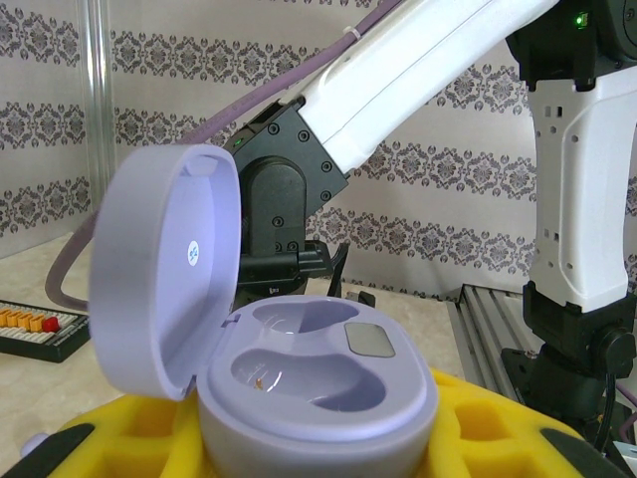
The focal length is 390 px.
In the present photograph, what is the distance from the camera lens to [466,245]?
2.276ft

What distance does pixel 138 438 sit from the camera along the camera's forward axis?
6.4 centimetres

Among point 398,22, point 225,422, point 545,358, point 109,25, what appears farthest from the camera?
point 109,25

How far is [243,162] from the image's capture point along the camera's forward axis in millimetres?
215

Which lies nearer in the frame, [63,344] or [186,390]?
[186,390]

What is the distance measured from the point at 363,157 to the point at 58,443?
0.679 ft

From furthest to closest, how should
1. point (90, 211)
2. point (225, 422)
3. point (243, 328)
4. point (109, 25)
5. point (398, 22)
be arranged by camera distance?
point (90, 211), point (109, 25), point (398, 22), point (243, 328), point (225, 422)

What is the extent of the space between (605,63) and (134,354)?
12.71 inches

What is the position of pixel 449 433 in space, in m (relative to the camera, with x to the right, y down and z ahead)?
(0.023, 0.032, 0.065)

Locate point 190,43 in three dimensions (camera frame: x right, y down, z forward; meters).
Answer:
(-0.214, -0.352, 0.687)

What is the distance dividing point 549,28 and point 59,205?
0.775m

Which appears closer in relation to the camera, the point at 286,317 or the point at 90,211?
the point at 286,317

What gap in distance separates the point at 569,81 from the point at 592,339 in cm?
22.4

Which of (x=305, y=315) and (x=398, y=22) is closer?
(x=305, y=315)

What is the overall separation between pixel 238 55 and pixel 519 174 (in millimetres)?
517

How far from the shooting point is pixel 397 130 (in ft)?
2.166

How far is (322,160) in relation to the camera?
22.7 cm

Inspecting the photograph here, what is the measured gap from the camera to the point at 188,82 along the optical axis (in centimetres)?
70.9

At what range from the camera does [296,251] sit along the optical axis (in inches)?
9.01

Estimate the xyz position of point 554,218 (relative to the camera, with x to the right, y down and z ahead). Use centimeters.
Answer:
(20.5, -2.0, 32.7)

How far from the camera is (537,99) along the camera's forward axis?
30.4cm

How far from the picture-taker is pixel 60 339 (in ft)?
1.356
